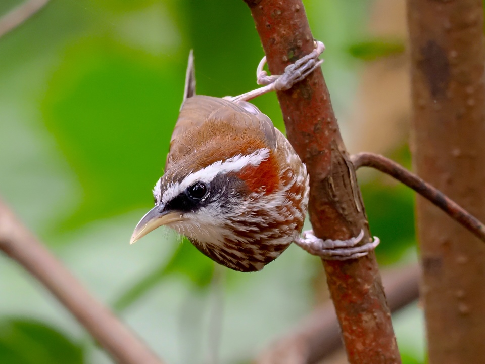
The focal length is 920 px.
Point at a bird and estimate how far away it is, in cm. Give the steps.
Location: (238, 179)
Opposite edges: (192, 51), (265, 263)
Span in pixels = √((265 − 192)² + (263 − 51)²) = 224 px
Real span ≈ 5.8 cm
Distance from the camera = focal length × real span ÷ span in pixels = 920 × 5.8 ÷ 224 = 23.8 cm
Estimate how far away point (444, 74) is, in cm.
26.9
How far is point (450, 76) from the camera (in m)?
0.269
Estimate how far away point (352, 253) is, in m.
0.230
